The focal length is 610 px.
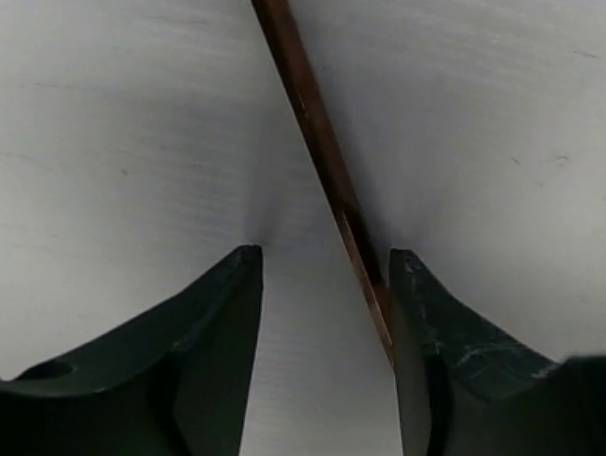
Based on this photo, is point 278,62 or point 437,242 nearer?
point 278,62

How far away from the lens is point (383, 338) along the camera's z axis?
0.17 meters

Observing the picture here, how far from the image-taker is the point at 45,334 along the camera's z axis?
17.7 centimetres

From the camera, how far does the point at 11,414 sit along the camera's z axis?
0.154ft

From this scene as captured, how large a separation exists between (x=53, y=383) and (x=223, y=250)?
0.277 feet

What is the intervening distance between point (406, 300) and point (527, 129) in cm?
5.0

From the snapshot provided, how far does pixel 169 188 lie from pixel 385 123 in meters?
0.05

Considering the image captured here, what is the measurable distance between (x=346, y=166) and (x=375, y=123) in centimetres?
1.2

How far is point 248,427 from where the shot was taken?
7.82 inches

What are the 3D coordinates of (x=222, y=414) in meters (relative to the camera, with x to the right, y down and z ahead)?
(-0.014, 0.033, 0.111)

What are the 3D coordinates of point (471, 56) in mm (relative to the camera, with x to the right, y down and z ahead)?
(34, -34, 119)

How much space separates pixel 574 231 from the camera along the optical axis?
0.471 ft

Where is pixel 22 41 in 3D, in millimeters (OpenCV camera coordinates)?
(-56, -37, 123)

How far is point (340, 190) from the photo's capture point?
0.452 ft

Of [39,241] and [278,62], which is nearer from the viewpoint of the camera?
[278,62]

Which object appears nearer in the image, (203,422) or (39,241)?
(203,422)

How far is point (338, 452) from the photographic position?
0.673ft

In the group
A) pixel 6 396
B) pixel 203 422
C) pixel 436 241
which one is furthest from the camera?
pixel 436 241

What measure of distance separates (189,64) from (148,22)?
1.1 cm

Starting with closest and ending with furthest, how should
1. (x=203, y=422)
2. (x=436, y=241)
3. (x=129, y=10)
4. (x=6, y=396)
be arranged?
(x=6, y=396) < (x=203, y=422) < (x=129, y=10) < (x=436, y=241)

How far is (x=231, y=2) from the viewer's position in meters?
0.12

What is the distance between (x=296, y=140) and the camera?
13.3 centimetres

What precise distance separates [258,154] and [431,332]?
0.205ft
